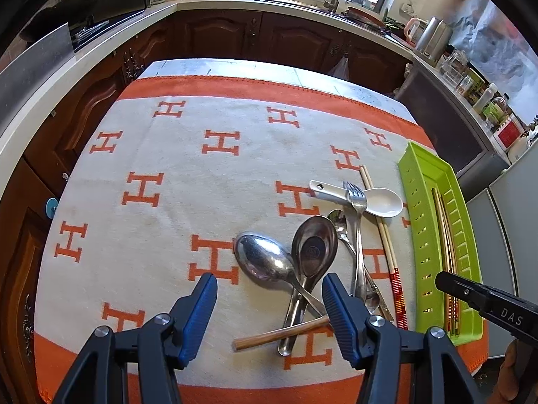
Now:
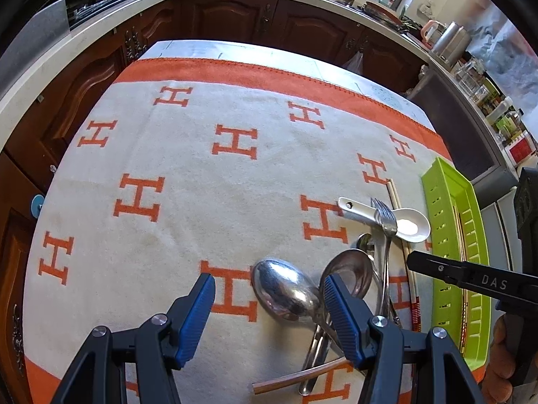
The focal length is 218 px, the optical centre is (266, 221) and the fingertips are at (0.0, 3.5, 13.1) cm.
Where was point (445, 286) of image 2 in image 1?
[425, 257]
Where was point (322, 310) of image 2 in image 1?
[296, 272]
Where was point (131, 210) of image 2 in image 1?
[136, 199]
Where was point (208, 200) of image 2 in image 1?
[198, 189]
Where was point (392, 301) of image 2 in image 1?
[368, 270]
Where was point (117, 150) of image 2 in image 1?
[123, 154]
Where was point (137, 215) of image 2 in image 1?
[141, 202]
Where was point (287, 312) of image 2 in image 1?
[269, 278]
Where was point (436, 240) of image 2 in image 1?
[413, 217]
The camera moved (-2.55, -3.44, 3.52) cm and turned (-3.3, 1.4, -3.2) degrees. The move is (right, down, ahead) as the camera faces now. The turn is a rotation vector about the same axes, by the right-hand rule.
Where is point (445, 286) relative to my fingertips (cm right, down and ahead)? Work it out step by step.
Match in image 1: (425, 257)
Lens distortion: too large to triangulate
Depth ≈ 18.6 cm
Right of the camera ≈ 21.3 cm
Down from the camera ≈ 7.8 cm
From the fingertips = (right, down, depth) - fingertips = (21.3, 7.8, 18.6) - (0.0, 3.5, 13.1) = (21.3, 4.3, 5.5) cm
If I closed now, would that point be between the fingertips? no
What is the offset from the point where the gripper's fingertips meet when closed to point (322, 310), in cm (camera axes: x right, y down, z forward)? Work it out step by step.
Match in image 1: (296, 272)
Lens distortion: too large to triangulate
Depth ≈ 16.0 cm
Right of the camera ≈ 4.5 cm
Down from the camera ≈ 7.1 cm
From the fingertips = (right, down, depth) - fingertips = (4.5, 7.1, 16.0) - (0.0, 3.5, 13.1) = (4.5, 3.6, 2.9) cm
If I closed now, would that point be between the fingertips? no
